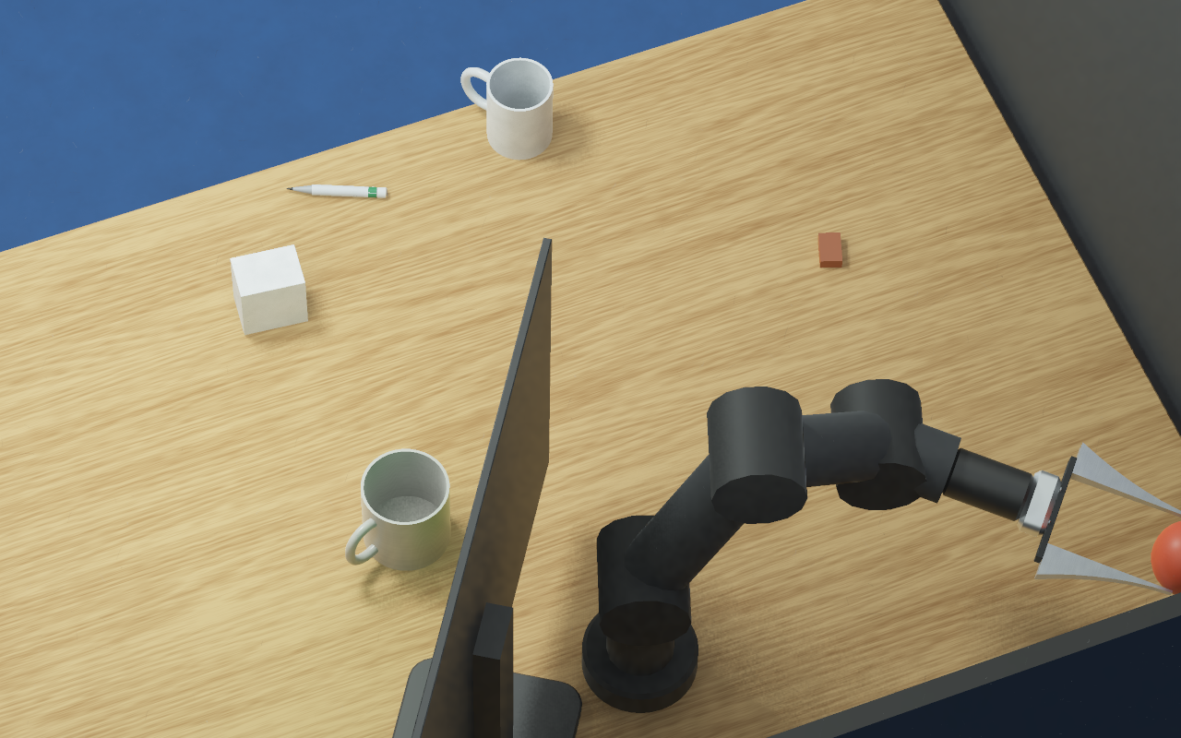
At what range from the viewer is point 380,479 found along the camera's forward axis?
430.8cm

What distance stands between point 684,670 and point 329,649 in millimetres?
345

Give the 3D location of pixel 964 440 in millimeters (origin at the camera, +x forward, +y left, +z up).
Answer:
(4402, -373, -71)

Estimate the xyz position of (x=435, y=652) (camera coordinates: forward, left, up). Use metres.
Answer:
(3.738, 0.131, -0.240)

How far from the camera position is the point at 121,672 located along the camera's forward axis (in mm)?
4244

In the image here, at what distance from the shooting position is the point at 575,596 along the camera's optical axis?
4.30 meters

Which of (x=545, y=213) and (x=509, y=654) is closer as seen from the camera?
(x=509, y=654)

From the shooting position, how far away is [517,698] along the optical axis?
13.858ft

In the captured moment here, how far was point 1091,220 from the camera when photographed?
178.41 inches

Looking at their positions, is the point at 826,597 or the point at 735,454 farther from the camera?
the point at 826,597

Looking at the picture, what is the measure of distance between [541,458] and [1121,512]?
0.59 meters

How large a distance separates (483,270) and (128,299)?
361 mm

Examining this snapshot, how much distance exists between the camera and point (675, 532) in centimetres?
401.2

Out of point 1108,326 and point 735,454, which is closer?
point 735,454

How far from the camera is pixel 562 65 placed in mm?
5718

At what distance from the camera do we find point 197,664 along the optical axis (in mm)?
4250
